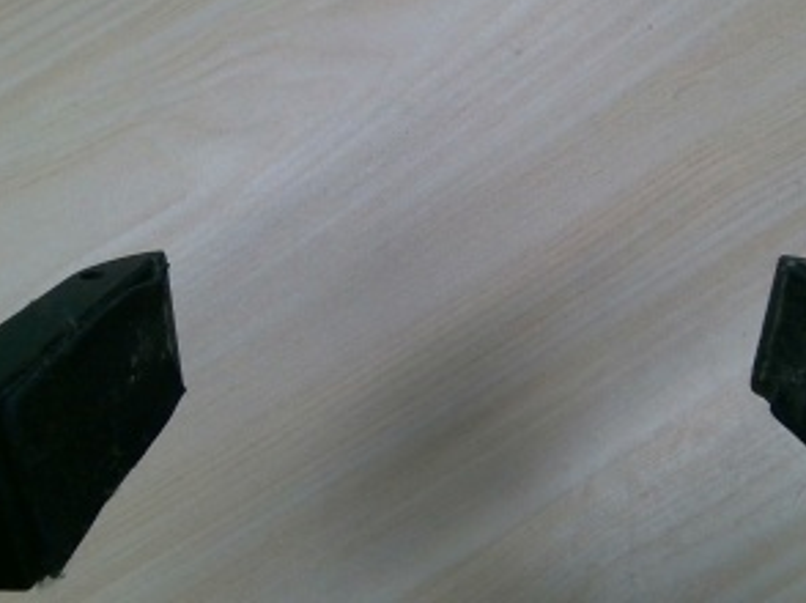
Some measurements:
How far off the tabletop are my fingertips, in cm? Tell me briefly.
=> To bring its tips level with the tabletop, the hand must descend 5.3 centimetres.
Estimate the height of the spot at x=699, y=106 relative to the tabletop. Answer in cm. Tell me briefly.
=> Relative to the tabletop, the height of the spot at x=699, y=106 is 0.0 centimetres.
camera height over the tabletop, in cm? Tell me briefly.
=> The camera is 16.3 centimetres above the tabletop.
